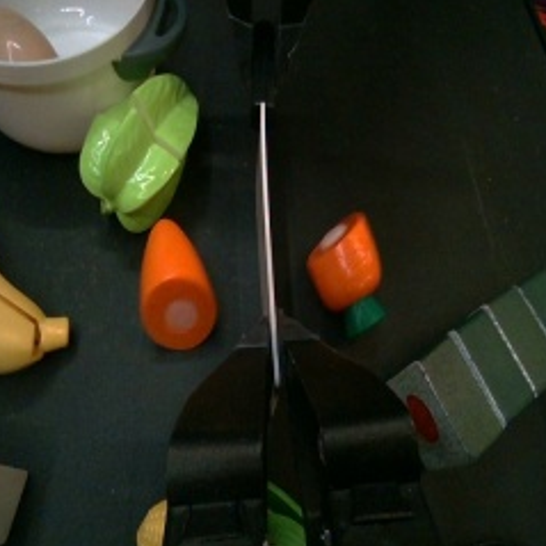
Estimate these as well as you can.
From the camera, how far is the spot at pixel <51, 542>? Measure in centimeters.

approximately 14.6 centimeters

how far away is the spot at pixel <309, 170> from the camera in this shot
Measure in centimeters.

approximately 24.0 centimeters

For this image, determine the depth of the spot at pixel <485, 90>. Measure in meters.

approximately 0.298 meters

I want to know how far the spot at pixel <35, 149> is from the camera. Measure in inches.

approximately 7.9 inches

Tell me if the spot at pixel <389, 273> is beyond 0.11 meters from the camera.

yes

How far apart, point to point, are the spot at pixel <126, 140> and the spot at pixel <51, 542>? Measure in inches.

approximately 5.4 inches

